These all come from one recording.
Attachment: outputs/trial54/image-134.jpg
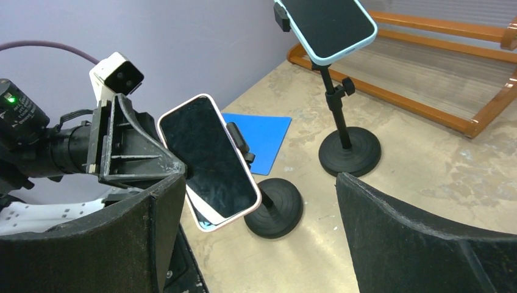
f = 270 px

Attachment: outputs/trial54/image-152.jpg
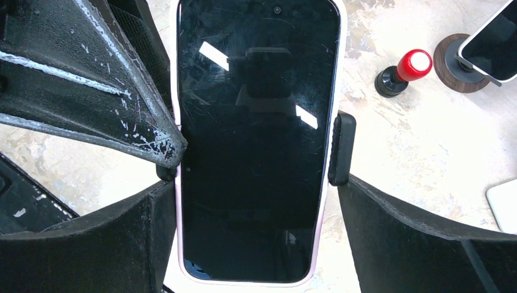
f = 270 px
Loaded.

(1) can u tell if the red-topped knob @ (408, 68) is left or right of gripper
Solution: right
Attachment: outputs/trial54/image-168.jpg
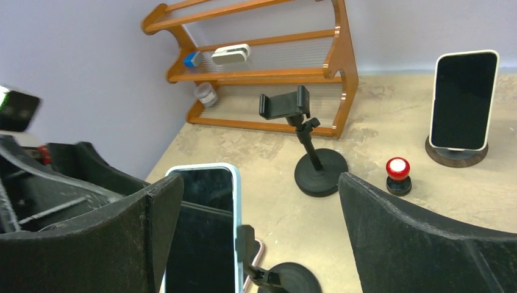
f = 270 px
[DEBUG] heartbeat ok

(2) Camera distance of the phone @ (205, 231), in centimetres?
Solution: 22.9 cm
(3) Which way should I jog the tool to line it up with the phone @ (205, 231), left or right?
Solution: left
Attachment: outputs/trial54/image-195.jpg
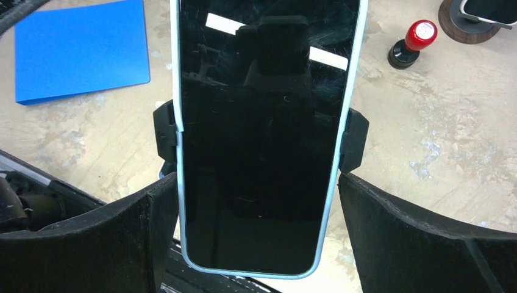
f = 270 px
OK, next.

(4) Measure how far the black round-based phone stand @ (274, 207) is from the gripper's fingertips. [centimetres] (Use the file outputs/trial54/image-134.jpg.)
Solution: 33.6 cm
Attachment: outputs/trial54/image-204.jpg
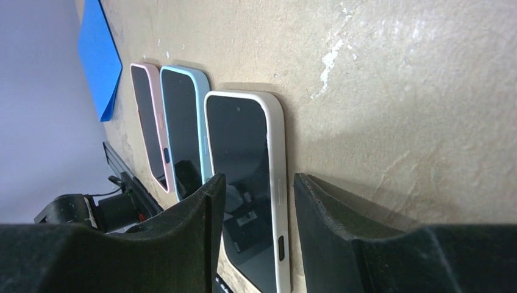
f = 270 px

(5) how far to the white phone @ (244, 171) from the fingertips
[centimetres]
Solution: 2.9 cm
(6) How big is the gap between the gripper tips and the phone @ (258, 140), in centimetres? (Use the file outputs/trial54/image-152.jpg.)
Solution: 3.4 cm
